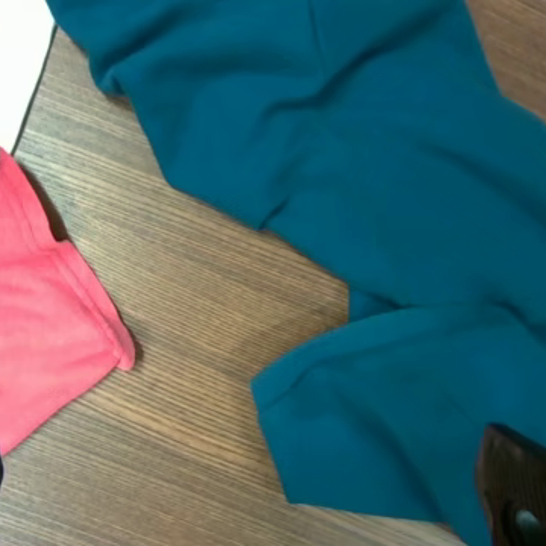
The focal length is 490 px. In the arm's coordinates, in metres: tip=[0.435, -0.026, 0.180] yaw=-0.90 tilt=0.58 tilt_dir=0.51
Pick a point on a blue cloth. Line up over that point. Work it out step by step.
Blue cloth: pixel (329, 120)
Where the gripper would land: (205, 372)
Gap right in the picture ≈ 0.072 m
Gap up in the picture ≈ 0.151 m
Picture right, in the arm's axes = (cos(yaw), sin(yaw)) = (cos(-0.90), sin(-0.90)) = (0.622, -0.783)
Picture up, in the arm's axes = (-sin(yaw), cos(yaw)) = (0.783, 0.622)
Move = gap right * picture right + gap up * picture up = 0.072 * (0.622, -0.783) + 0.151 * (0.783, 0.622) = (0.163, 0.038) m
New position = tip + move = (0.435, -0.026) + (0.163, 0.038) = (0.598, 0.012) m
Distance to move = sqrt(0.163^2 + 0.038^2) = 0.167 m
Lined up before moving (within 0.02 m)? 0.167 >= 0.02, so no
